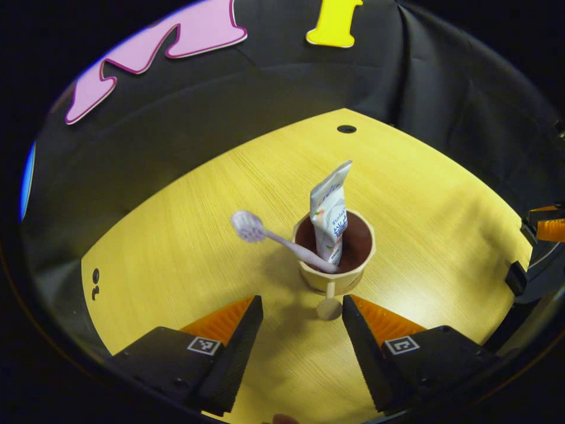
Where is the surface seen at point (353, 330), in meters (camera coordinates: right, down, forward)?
(0.046, 0.092, 0.098)

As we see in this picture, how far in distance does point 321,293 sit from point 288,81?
19.57 inches

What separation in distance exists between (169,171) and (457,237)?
617 mm

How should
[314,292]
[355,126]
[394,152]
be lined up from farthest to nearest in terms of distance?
[355,126] → [394,152] → [314,292]

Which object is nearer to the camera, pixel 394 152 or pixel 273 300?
pixel 273 300

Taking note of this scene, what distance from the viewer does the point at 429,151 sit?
1.187 ft

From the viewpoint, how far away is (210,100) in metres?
0.310

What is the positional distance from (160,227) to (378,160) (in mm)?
494

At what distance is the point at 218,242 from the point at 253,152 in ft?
0.869

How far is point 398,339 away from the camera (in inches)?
2.31

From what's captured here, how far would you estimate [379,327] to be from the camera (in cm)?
8.1

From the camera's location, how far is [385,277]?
0.212 metres

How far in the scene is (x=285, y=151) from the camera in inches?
16.58

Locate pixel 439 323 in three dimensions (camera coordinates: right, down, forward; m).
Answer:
(0.209, 0.175, 0.144)

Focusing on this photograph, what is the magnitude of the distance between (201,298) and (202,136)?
0.370 metres

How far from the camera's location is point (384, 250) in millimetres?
237

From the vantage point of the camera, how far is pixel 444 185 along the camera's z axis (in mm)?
284

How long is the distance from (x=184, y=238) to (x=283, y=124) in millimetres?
413

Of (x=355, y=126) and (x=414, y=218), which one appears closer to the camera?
(x=414, y=218)

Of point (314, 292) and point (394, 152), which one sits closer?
point (314, 292)

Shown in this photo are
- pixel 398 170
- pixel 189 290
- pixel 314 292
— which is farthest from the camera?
pixel 398 170

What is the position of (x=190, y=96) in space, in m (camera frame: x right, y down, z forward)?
(-0.192, -0.258, 0.275)

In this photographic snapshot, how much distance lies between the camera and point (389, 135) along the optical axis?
43.2cm
